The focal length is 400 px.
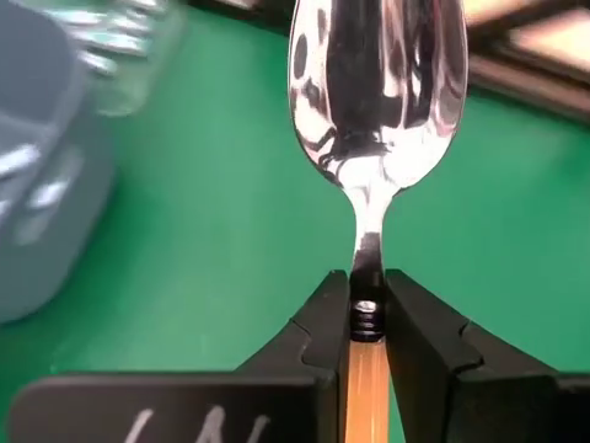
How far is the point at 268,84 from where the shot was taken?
14.86 inches

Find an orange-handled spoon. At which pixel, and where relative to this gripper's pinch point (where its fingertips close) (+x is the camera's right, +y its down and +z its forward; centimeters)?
(375,74), offset (0.0, -5.5, -1.4)

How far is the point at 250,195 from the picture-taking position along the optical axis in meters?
0.334

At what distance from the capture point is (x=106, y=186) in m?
0.305

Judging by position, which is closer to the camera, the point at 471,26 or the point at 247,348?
the point at 247,348

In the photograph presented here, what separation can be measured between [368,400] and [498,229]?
0.297m

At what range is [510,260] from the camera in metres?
0.333

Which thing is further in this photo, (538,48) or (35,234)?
(538,48)

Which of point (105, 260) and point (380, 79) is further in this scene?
point (105, 260)

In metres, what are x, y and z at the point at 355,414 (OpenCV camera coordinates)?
(0.015, 0.048, 0.098)

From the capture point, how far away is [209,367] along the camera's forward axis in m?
0.283

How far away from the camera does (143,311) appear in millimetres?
293

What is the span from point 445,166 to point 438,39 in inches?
11.41

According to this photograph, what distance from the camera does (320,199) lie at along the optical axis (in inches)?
13.31

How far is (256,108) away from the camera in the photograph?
36.6 cm

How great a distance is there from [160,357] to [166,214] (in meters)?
0.107

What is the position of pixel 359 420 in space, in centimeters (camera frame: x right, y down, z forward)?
(1.6, 5.0, 9.8)

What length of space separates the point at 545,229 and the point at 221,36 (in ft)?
1.171
